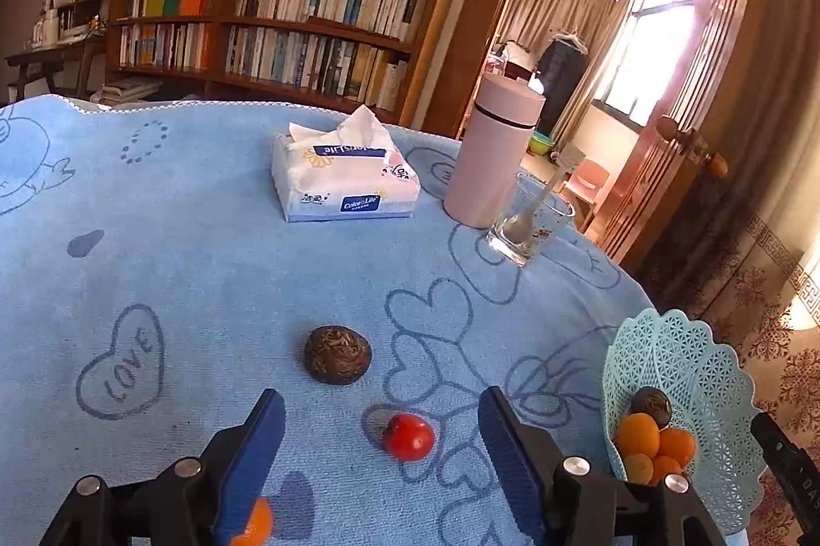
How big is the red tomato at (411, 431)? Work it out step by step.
Actual size ≈ 2.5 cm
Opposite edges: (398, 459), (419, 417)
Size in the image = √((419 − 398)² + (459 − 417)²) = 47 px
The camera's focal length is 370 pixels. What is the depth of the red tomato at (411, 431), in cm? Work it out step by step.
Depth = focal length × actual size ÷ size in the image = 370 × 2.5 ÷ 47 = 19.7 cm
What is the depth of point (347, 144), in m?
0.321
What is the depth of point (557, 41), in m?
3.206
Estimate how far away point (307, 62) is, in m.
1.124
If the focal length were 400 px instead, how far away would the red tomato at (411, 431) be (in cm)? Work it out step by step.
Depth = focal length × actual size ÷ size in the image = 400 × 2.5 ÷ 47 = 21.3 cm
